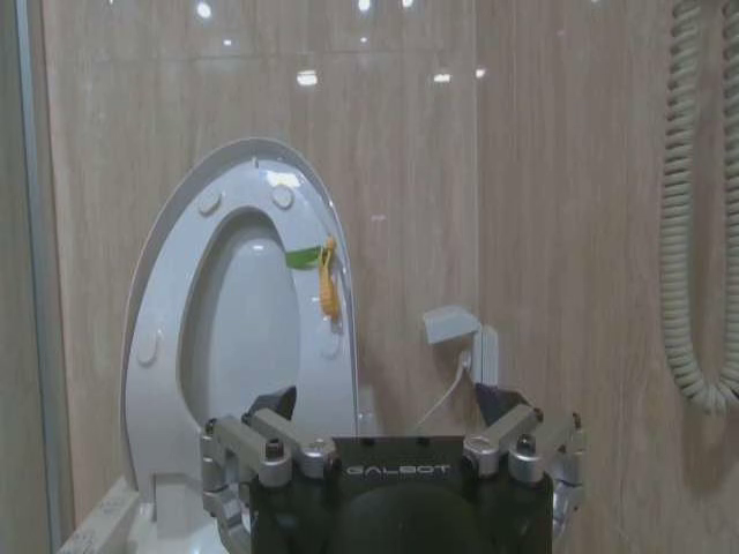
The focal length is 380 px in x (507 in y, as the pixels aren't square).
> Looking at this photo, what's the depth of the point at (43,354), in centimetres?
86.3 centimetres
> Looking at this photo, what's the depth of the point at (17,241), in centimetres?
83.8 centimetres
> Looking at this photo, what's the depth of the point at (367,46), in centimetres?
86.3 centimetres
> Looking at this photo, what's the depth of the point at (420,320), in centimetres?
88.3 centimetres
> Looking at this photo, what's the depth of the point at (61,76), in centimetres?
87.8 centimetres
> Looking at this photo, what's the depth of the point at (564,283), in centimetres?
50.3 centimetres
